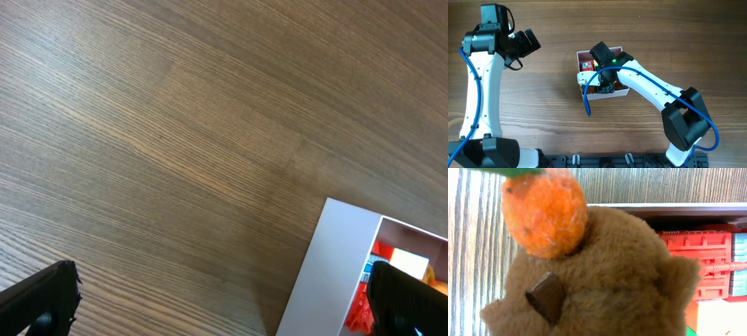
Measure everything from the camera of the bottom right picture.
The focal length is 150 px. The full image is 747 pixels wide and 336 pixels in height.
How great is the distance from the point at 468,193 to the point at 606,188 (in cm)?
13.9

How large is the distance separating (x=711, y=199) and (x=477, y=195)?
9.56 inches

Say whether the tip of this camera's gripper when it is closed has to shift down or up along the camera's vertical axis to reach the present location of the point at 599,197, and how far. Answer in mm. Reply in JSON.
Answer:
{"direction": "up", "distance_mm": 91}

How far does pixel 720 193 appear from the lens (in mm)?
161

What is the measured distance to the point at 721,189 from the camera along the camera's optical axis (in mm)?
160

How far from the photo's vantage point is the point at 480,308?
16.3 centimetres

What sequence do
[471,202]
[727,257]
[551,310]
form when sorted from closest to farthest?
[551,310] < [727,257] < [471,202]

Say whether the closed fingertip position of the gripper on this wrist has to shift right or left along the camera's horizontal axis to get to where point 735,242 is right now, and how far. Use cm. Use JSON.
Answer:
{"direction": "right", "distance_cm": 8.6}

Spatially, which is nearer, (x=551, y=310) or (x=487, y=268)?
(x=551, y=310)

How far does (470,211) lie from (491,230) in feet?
0.09

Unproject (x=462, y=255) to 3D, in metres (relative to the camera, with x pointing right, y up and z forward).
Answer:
(-0.140, -0.004, 0.157)

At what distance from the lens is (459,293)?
0.16 meters

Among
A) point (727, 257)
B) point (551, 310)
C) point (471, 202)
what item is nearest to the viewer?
point (551, 310)

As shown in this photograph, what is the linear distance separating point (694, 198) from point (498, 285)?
9.03 inches

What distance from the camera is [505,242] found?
158mm

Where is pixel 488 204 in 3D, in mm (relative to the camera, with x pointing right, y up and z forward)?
(-110, 48, 153)

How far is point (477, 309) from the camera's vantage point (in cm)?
16.3

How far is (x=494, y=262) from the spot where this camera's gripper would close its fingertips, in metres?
0.13

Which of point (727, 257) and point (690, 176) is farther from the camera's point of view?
point (690, 176)

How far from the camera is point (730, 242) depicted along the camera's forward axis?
0.303 feet

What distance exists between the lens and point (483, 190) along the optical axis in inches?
5.95

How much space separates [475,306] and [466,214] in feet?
0.32

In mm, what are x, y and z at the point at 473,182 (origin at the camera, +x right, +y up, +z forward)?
(-122, 69, 150)

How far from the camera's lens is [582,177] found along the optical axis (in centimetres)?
15.4

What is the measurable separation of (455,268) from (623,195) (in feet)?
0.63

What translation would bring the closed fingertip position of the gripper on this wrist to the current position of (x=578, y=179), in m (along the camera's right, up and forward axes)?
(-0.018, 0.109, 0.060)

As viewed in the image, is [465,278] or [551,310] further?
[465,278]
